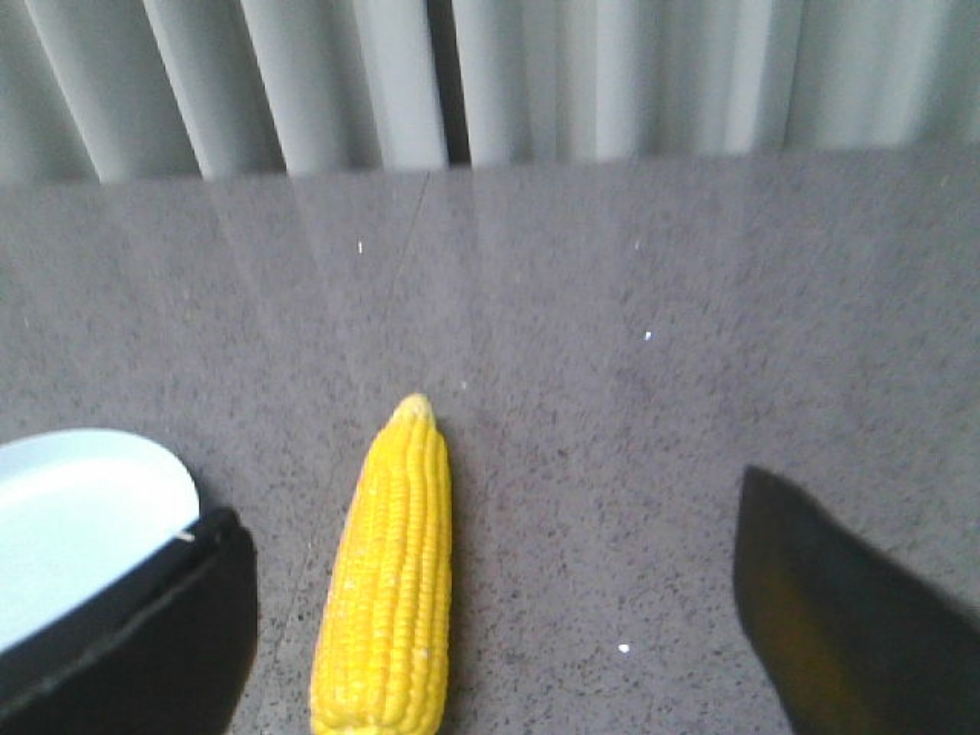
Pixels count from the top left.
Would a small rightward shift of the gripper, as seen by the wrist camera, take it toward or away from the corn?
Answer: away from
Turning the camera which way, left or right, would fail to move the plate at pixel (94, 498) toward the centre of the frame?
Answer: right
